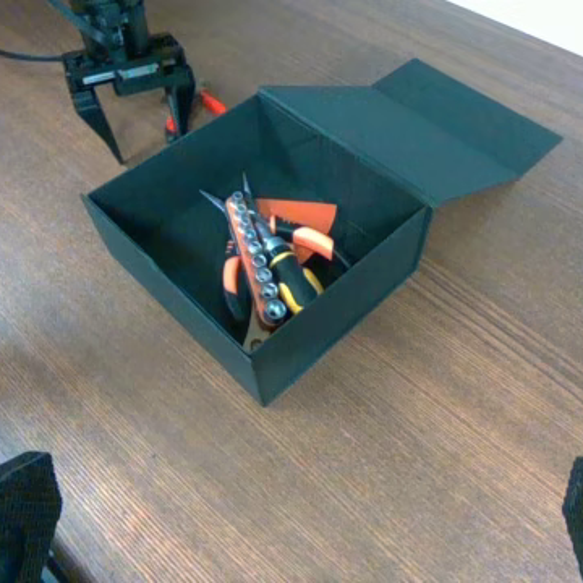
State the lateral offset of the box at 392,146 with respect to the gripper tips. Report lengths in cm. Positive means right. 7
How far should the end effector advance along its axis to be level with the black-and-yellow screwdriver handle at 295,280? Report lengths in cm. 30
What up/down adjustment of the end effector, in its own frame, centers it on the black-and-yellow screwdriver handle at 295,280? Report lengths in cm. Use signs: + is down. 9
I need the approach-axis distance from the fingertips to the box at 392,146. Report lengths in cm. 40
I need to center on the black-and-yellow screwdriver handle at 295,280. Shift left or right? left
